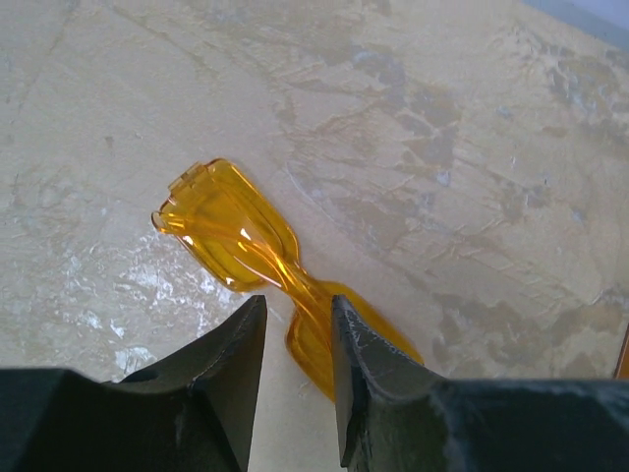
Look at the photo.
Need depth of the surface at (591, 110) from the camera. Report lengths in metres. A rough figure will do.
approximately 0.22 metres
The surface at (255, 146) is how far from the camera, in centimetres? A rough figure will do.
approximately 20 centimetres
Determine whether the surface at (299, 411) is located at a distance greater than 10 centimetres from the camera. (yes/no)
yes
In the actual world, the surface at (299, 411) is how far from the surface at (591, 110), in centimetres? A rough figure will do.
approximately 23 centimetres
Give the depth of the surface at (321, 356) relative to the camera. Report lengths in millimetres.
approximately 181 millimetres
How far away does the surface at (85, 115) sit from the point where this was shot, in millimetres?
approximately 200 millimetres
